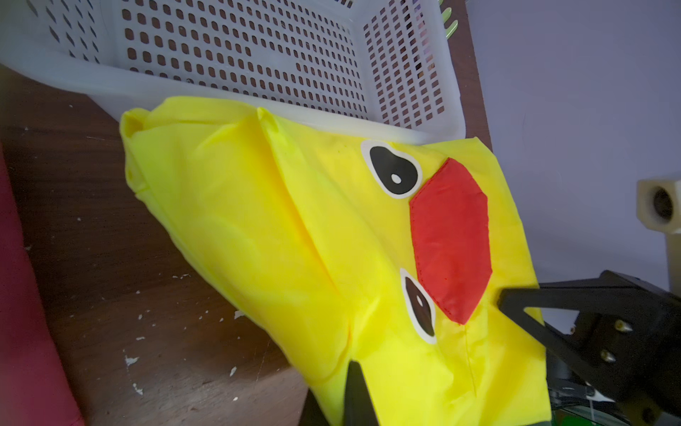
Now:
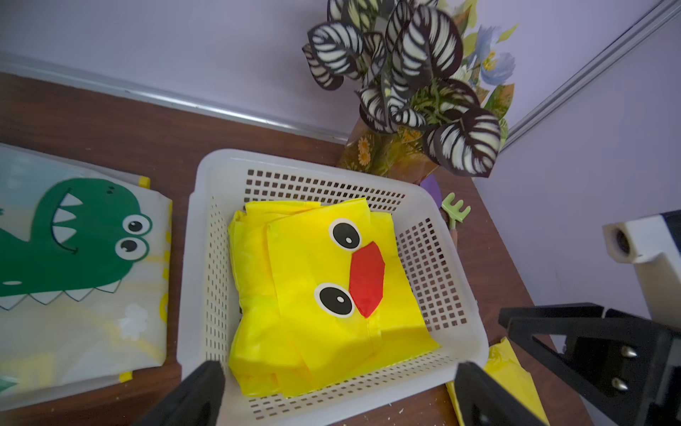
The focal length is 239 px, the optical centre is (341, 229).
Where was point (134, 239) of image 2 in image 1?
out of view
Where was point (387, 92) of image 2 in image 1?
out of view
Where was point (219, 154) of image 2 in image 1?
out of view
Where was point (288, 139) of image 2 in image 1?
out of view
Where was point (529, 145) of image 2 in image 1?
out of view
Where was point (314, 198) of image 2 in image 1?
out of view
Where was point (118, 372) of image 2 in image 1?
out of view
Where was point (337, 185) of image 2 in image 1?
out of view
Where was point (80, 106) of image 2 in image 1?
out of view
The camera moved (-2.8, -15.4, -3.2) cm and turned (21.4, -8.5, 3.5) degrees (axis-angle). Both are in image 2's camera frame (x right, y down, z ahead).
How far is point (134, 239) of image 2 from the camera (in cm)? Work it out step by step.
Same point in image 1: out of view, so can't triangulate
Depth ≈ 25.1 cm
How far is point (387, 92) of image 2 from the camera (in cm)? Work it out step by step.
Same point in image 1: out of view, so can't triangulate
Depth ≈ 23.4 cm
